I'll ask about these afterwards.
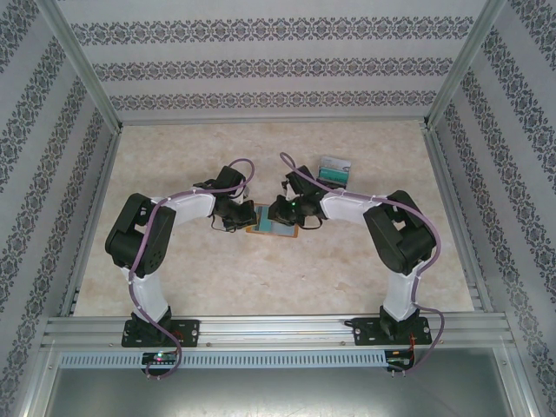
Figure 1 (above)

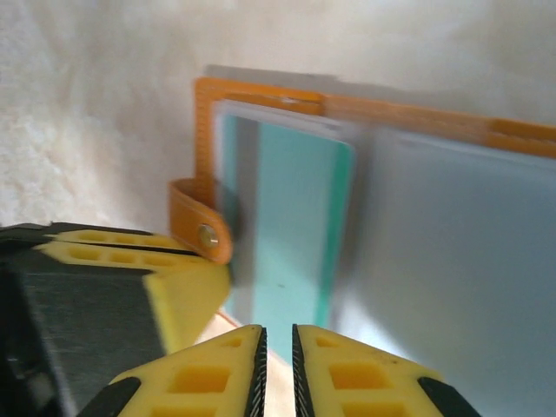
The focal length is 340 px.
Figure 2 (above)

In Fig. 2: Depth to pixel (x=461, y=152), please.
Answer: 2.9 inches
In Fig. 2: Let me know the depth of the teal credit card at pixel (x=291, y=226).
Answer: 4.3 inches
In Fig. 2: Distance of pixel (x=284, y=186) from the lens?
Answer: 4.3 inches
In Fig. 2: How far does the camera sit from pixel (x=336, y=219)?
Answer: 3.9 inches
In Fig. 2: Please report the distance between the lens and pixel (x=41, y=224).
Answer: 13.1 inches
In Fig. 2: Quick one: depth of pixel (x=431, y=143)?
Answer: 3.1 inches
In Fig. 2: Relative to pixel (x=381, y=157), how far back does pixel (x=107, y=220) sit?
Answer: 5.4 inches
